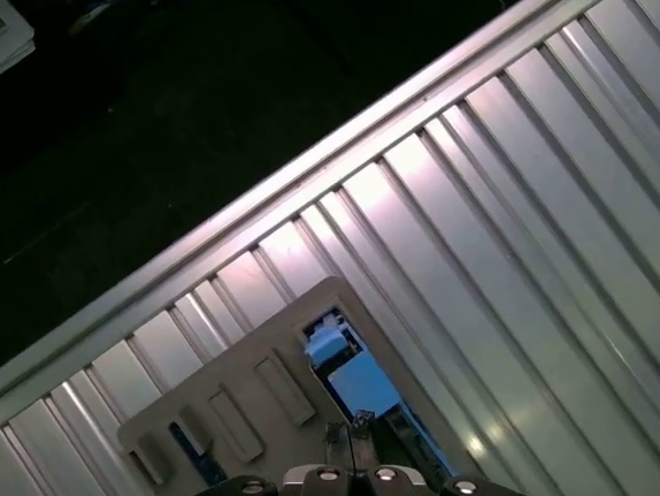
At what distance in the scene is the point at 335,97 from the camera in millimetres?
1125

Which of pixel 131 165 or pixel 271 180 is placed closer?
pixel 271 180

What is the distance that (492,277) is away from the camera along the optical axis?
0.352 metres

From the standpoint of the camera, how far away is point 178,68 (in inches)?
44.73

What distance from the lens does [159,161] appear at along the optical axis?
1.113 m

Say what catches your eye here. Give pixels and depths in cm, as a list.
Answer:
- dark floor [183,109]: 112.6 cm

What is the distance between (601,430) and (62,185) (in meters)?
1.193

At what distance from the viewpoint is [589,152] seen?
0.358 m

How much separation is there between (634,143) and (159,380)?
411 millimetres

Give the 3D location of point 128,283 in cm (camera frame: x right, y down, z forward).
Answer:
(-15.6, 2.7, 34.6)

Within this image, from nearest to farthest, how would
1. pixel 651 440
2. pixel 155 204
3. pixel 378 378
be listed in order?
1. pixel 378 378
2. pixel 651 440
3. pixel 155 204

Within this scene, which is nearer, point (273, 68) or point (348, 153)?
point (348, 153)

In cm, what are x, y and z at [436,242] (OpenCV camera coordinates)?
(8.2, -0.4, 35.5)

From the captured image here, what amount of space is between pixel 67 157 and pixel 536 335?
115.4cm

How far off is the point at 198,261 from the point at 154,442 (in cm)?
13.7

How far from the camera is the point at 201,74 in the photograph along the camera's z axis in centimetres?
113.4

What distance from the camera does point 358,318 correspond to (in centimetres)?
34.3

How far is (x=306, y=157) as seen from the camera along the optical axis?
13.98 inches
